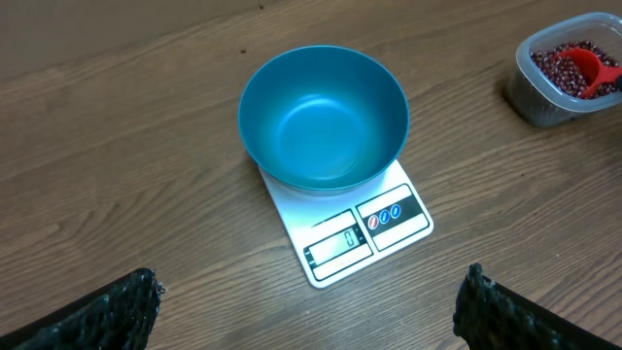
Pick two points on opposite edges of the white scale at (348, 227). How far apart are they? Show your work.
True size: about 15.2 cm
Edges: (286, 231), (405, 172)
Size in the image = sqrt((405 - 286)^2 + (231 - 172)^2) = 133 px
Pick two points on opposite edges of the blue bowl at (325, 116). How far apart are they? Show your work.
True size: about 16.6 cm
Edges: (238, 118), (408, 118)
Size in the image = 408 - 238 = 170 px
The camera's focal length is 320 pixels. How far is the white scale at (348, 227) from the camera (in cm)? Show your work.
Distance = focal length * true size / size in the image = 320 * 15.2 / 133 = 36.6 cm
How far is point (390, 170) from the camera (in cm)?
36.9
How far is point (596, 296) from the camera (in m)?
0.34
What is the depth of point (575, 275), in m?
0.34
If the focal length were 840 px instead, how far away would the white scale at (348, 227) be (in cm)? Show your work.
Distance = focal length * true size / size in the image = 840 * 15.2 / 133 = 96.0 cm
